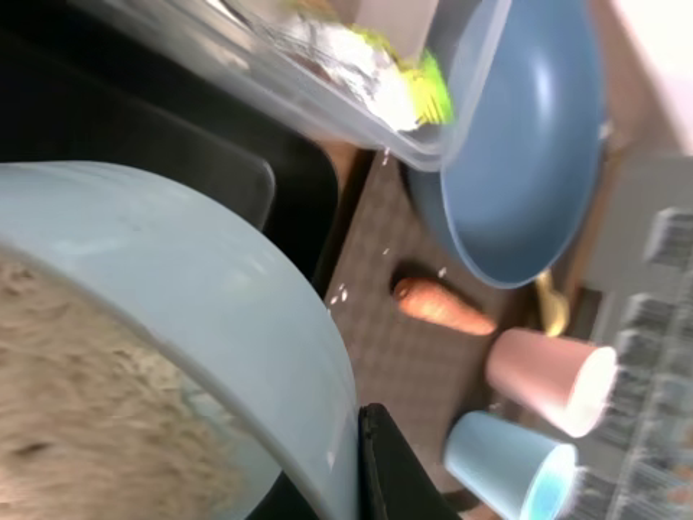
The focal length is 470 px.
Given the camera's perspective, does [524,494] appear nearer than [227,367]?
No

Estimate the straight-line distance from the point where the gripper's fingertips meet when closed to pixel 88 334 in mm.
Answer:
76

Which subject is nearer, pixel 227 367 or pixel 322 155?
pixel 227 367

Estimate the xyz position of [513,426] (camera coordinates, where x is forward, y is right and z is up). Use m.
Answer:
(0.387, 0.138, -0.138)

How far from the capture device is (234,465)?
0.420 feet

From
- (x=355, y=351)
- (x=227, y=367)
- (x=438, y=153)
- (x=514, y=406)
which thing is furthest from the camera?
(x=514, y=406)

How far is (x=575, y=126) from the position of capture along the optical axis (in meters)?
0.372

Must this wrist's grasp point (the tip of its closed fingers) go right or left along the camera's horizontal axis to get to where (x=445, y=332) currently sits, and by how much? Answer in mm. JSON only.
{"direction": "right", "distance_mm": 79}

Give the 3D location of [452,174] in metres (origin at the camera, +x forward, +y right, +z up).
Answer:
(0.331, 0.075, 0.060)

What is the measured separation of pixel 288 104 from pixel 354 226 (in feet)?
0.391

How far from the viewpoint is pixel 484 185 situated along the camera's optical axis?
1.175ft

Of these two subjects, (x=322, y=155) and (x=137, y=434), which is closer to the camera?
(x=137, y=434)

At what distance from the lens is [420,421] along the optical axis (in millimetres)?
374

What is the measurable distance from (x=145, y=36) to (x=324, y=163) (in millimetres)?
86

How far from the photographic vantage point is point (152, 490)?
133 mm

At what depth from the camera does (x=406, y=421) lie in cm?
36.1

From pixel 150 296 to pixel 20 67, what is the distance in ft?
0.513

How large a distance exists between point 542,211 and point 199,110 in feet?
0.914

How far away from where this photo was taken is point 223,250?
3.33 inches

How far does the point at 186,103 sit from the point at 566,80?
29.5 cm

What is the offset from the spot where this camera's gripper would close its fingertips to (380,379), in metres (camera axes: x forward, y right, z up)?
(0.235, 0.025, -0.050)

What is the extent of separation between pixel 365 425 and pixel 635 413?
1.610ft

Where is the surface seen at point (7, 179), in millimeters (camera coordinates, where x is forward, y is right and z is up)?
(71, -52, 12)

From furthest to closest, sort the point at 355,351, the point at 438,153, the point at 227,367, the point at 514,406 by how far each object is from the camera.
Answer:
the point at 514,406
the point at 355,351
the point at 438,153
the point at 227,367

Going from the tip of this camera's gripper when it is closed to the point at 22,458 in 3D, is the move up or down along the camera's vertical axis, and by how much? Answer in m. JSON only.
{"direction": "down", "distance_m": 0.019}

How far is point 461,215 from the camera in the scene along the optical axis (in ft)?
1.136

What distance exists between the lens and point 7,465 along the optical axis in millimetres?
121
